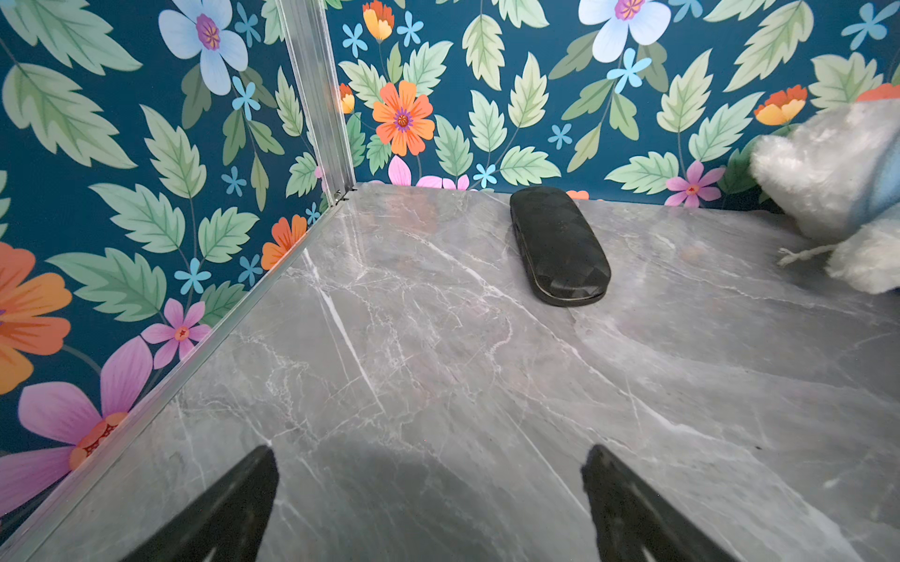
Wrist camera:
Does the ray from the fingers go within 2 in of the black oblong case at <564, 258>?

No

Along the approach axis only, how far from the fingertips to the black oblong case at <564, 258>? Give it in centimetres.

18.2

